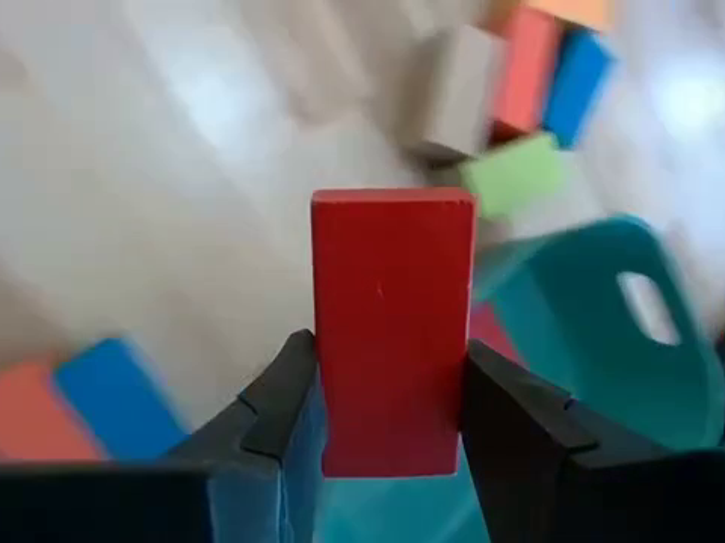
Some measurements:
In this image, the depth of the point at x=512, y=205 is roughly 25.5 cm.
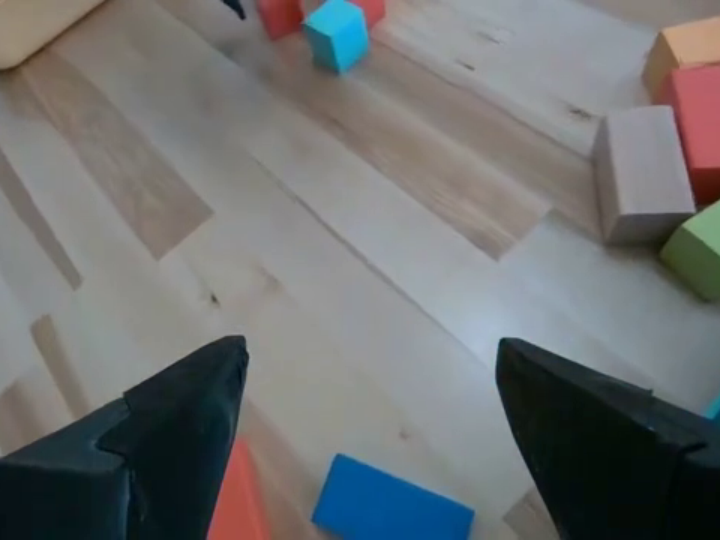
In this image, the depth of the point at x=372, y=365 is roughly 24.1 cm.
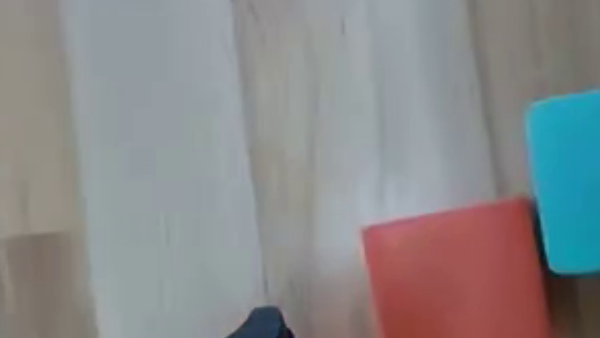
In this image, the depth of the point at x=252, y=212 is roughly 15.6 cm.
